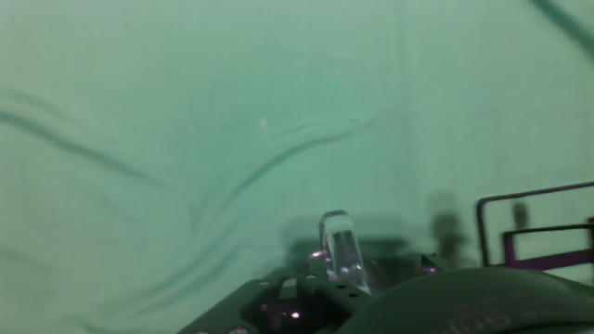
Question: What's the z-distance of the point at column 71, row 272 from the camera? A rough figure will do.
Answer: About 0.33 meters

Question: Could you estimate how far the point at column 176, row 199 is from the camera? A rough figure will do.
Answer: About 0.33 meters

Question: How far do you reckon the point at column 496, row 96 is from the point at column 106, row 235? A rough figure will do.
Answer: About 0.33 meters

Question: Could you estimate how far the point at column 496, row 96 is from the camera? A rough figure will do.
Answer: About 0.35 meters

Question: Find the depth of the point at column 106, row 235. A rough figure will do.
Answer: About 0.33 meters

